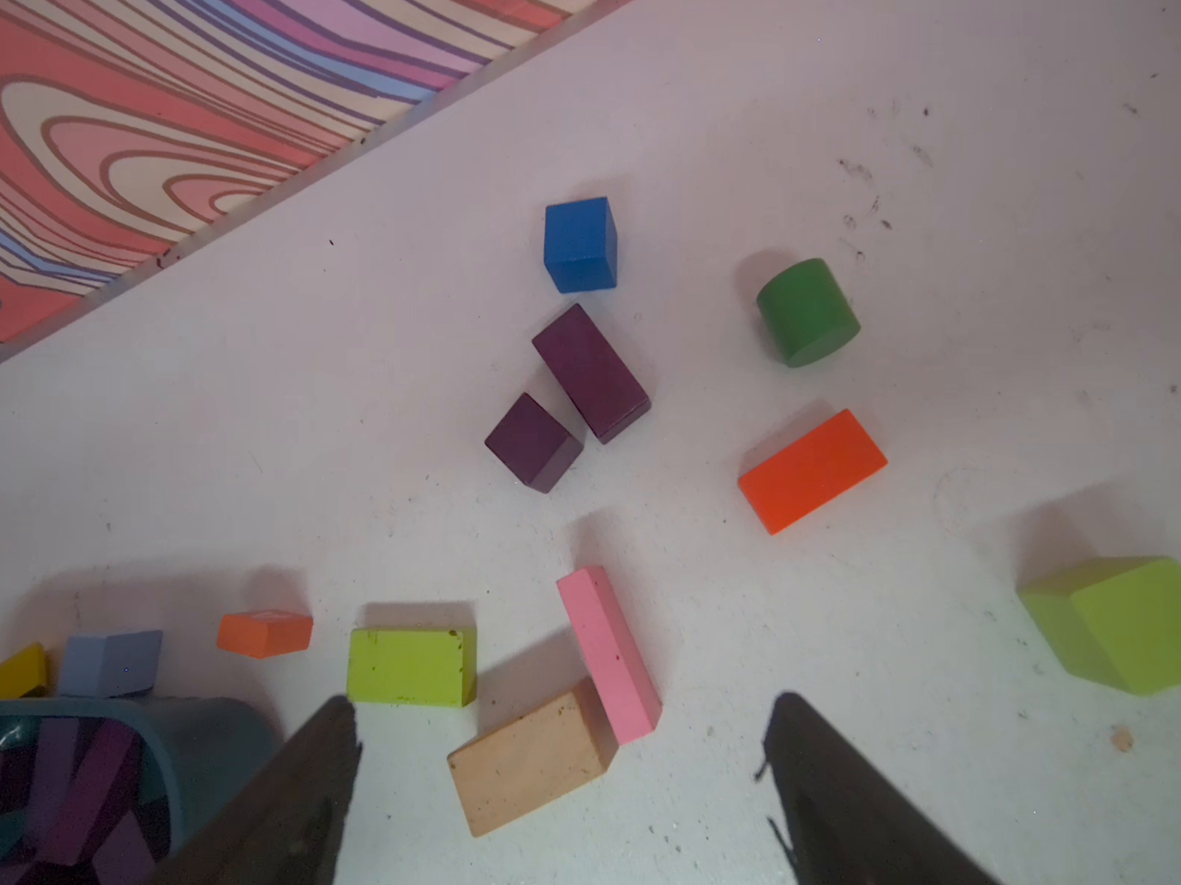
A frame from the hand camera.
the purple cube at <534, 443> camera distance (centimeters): 22.4
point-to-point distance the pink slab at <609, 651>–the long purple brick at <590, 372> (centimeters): 11.4
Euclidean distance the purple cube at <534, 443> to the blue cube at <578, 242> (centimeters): 9.2
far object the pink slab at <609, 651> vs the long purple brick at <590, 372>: long purple brick
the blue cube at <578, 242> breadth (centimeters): 3.5
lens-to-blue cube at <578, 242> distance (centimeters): 23.8
